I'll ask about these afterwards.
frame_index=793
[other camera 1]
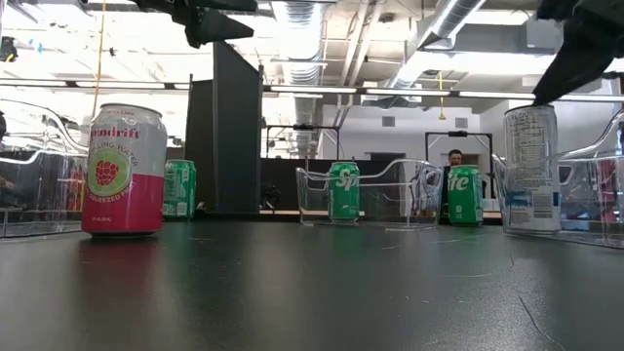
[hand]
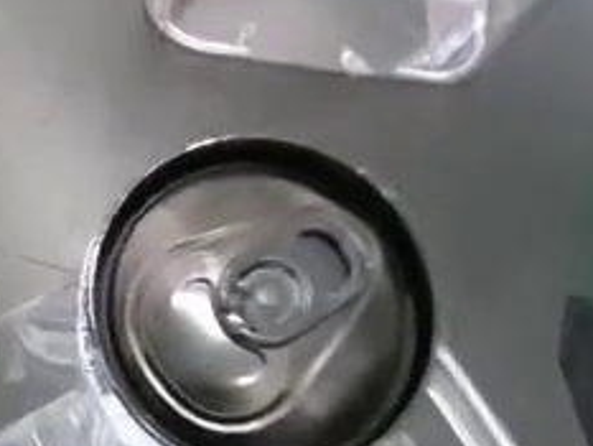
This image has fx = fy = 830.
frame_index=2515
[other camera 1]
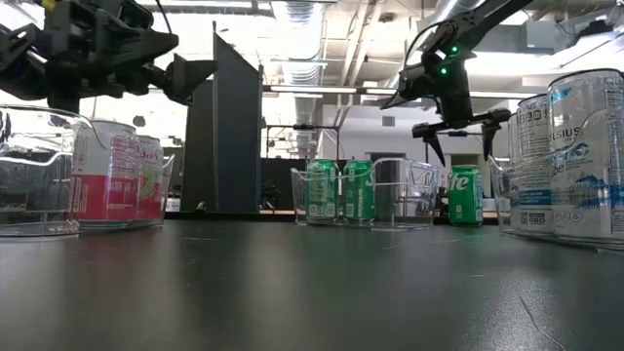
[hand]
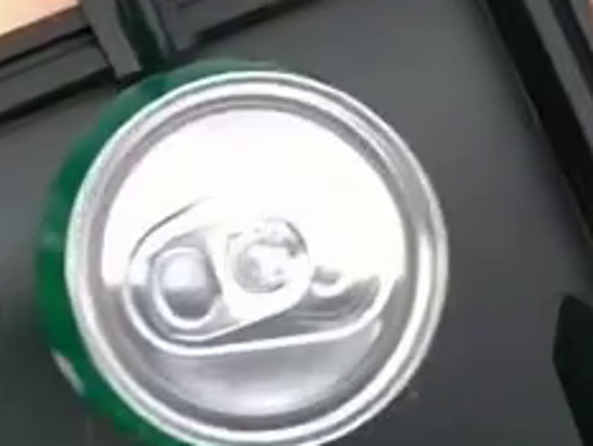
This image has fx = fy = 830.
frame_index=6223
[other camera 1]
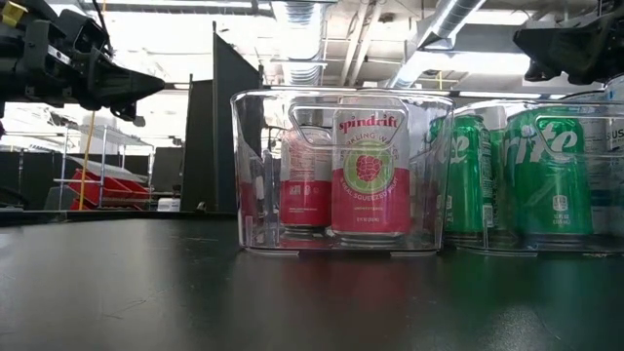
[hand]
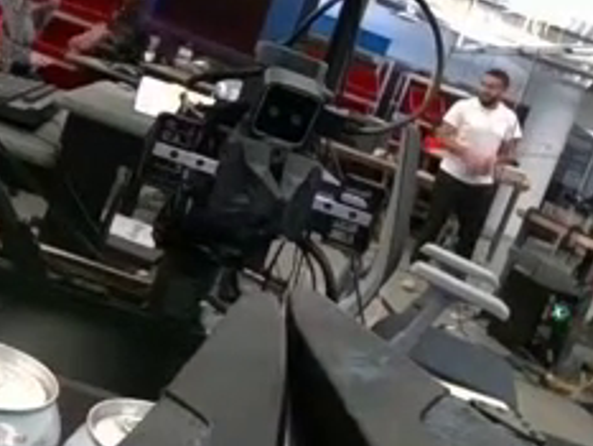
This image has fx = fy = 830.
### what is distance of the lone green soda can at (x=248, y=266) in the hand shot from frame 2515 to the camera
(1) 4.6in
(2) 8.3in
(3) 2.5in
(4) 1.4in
1

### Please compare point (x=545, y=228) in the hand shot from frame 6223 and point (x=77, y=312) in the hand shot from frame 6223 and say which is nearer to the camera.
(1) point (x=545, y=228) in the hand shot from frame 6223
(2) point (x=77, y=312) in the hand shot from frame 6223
2

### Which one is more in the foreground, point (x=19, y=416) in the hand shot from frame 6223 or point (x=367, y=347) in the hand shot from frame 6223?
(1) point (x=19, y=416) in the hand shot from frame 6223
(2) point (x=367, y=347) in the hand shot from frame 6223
2

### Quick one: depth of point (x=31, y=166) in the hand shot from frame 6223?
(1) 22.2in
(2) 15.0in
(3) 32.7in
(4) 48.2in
4

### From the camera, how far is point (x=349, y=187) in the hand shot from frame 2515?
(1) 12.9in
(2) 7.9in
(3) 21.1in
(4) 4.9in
4

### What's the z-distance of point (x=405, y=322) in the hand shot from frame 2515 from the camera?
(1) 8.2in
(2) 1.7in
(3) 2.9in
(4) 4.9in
4

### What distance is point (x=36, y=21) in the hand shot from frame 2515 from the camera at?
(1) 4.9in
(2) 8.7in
2

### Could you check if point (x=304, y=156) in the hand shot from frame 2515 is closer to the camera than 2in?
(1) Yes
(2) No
2

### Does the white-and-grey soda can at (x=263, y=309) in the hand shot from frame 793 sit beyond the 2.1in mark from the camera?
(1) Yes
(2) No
1

